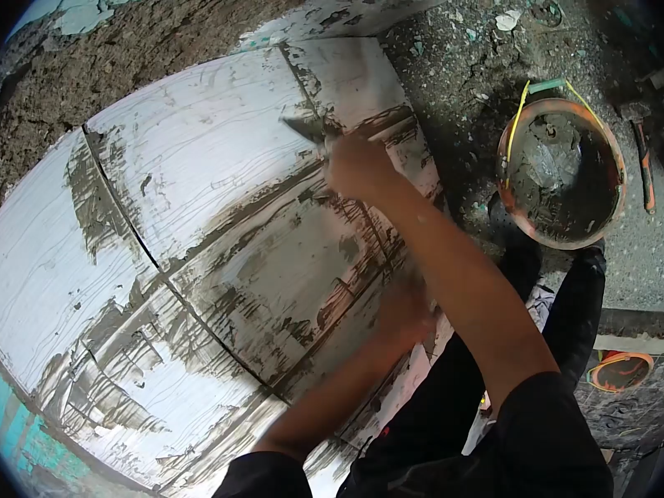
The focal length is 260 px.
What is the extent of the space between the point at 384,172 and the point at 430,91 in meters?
0.497

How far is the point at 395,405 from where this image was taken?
61.7 centimetres

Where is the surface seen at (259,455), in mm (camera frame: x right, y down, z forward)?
(-83, 233, 210)

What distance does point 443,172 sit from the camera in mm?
696

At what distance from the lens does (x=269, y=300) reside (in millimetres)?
380

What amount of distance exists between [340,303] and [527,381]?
0.353m

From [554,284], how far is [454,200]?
0.456 metres

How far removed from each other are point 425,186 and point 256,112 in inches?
18.57

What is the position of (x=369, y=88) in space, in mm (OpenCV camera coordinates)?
(88, -378, 511)

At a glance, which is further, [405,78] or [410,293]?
[405,78]

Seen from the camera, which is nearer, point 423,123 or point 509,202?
point 509,202

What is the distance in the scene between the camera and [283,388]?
1.301 feet

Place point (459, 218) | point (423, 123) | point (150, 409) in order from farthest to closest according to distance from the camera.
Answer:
point (459, 218) > point (423, 123) > point (150, 409)

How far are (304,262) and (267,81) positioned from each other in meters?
0.319

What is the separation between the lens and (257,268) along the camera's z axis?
0.369 metres

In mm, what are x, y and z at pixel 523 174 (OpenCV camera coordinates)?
(454, -180, 464)

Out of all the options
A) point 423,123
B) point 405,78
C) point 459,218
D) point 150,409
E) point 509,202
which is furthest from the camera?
point 459,218

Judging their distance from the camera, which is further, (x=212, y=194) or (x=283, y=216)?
(x=283, y=216)

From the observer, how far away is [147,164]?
0.257m

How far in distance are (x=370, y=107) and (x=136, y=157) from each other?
475 mm

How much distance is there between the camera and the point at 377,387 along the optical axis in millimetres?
558

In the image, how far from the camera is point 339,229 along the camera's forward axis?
1.532 ft

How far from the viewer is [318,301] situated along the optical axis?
440 mm
